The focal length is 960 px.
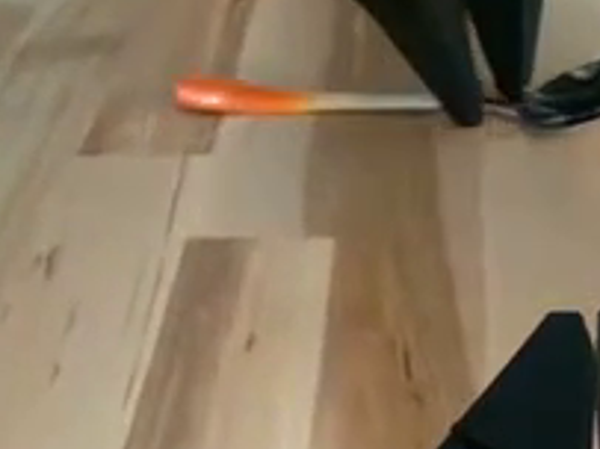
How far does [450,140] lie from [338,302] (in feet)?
0.265

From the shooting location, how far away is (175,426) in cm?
24.8

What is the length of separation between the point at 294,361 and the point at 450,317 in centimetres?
4.4

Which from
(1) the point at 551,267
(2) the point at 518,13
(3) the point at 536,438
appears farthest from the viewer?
(2) the point at 518,13

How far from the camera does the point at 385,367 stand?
253 mm

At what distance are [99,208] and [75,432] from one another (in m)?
0.084

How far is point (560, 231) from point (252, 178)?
0.328 feet

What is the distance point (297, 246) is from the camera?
29.1 cm

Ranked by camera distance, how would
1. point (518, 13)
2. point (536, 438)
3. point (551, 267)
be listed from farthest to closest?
point (518, 13) > point (551, 267) > point (536, 438)

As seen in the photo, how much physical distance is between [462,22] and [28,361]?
16.0cm

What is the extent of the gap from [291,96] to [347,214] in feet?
0.212

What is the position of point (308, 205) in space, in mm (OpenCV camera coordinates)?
(4, -6, 304)

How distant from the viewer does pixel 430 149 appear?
0.318 meters

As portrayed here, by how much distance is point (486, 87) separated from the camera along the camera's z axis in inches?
13.33

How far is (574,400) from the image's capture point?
7.8cm

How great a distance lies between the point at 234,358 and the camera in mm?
262

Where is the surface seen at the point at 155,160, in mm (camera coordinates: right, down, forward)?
(-45, -21, 329)

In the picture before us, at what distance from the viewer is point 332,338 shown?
10.35 inches

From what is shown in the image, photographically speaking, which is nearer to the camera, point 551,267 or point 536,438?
point 536,438

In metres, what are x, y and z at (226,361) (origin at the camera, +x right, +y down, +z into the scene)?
(-0.018, 0.036, 0.262)

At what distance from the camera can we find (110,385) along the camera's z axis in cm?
26.1
